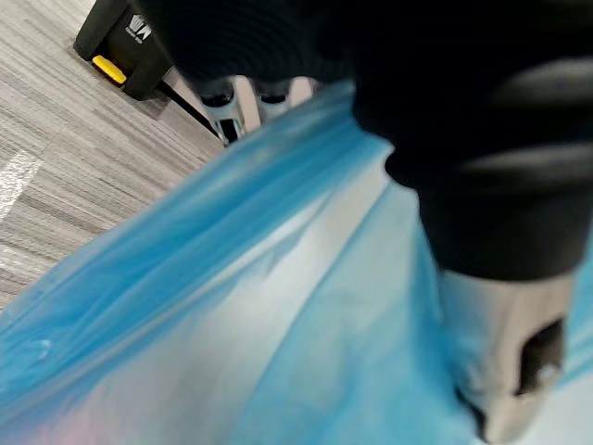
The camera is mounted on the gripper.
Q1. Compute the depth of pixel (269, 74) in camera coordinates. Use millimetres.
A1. about 74 mm

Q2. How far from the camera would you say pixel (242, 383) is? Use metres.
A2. about 0.129 m

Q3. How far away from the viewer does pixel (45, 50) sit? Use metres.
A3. about 1.006 m

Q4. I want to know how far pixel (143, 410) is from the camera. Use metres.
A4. about 0.134 m

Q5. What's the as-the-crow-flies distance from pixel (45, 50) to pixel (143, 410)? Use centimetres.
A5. about 143.8 cm

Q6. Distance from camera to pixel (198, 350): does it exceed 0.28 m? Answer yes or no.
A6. no

